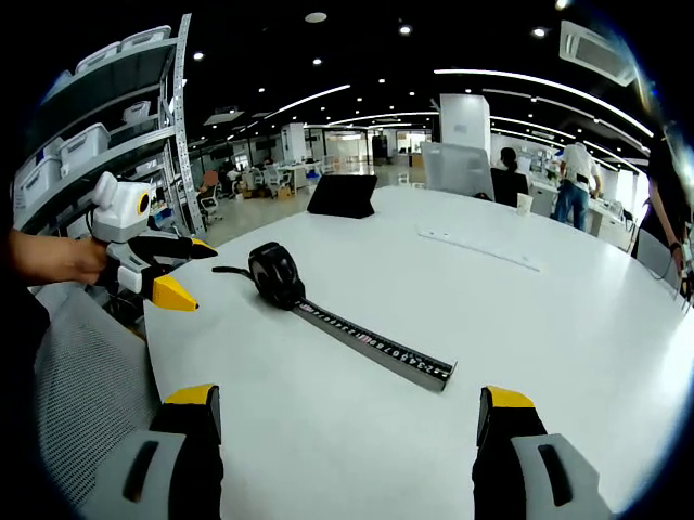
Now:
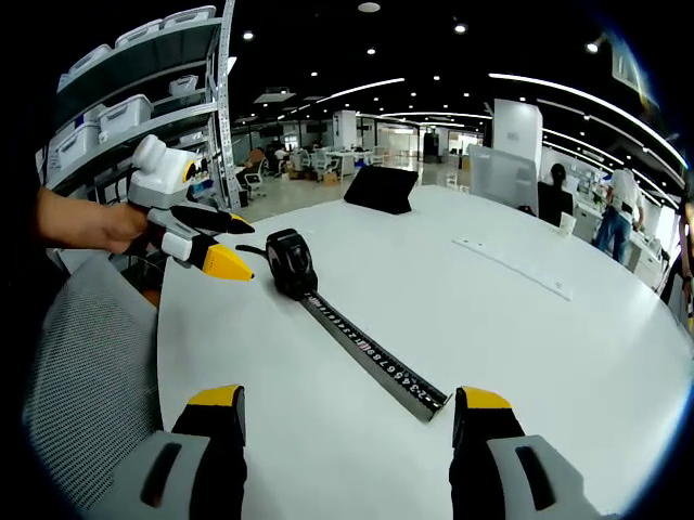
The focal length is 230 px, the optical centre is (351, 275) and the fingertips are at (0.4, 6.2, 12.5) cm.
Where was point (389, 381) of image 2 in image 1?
[396, 364]
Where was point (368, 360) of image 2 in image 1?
[371, 350]
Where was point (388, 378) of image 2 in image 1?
[395, 361]
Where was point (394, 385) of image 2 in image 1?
[401, 366]
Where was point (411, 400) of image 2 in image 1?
[420, 375]
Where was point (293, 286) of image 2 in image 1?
[282, 297]
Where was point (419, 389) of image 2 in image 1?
[425, 365]
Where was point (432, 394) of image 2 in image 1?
[439, 367]
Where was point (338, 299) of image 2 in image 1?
[328, 302]
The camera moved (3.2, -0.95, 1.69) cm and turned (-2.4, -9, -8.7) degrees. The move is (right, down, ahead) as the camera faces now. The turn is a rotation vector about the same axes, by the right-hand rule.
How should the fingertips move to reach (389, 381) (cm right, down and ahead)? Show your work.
Match in image 1: (396, 364)
Lens distortion: small
Without the rotation = (396, 364) rotated by (2.4, 9, 8.7) degrees = (420, 365)
Disparity in x = 420 - 389 = 31 px
Pixels from centre = 420 - 351 = 69 px
Depth = (focal length × move right - pixels from centre × move ahead) / disparity = (230 × 3.2 - 69 × 1.69) / 31 = (736 - 116.61) / 31 = 619.39 / 31 = 20.0 cm
Right of the camera ≈ 3.7 cm
Down from the camera ≈ 10.2 cm
Offset = (right, down, depth) - fingertips = (3.7, 10.2, 20.0) - (0.4, 6.2, 12.5) = (3.3, 4.0, 7.5) cm
Between the fingers? no
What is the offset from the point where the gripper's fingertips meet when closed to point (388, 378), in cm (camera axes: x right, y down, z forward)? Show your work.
Match in image 1: (395, 361)
Lens distortion: small
Without the rotation = (395, 361) rotated by (2.4, 9, 8.7) degrees = (419, 362)
Disparity in x = 419 - 388 = 31 px
Pixels from centre = 419 - 351 = 68 px
Depth = (focal length × move right - pixels from centre × move ahead) / disparity = (230 × 3.2 - 68 × 1.69) / 31 = (736 - 114.92) / 31 = 621.08 / 31 = 20.0 cm
Right of the camera ≈ 3.6 cm
Down from the camera ≈ 9.8 cm
Offset = (right, down, depth) - fingertips = (3.6, 9.8, 20.0) - (0.4, 6.2, 12.5) = (3.2, 3.6, 7.5) cm
Between the fingers? no
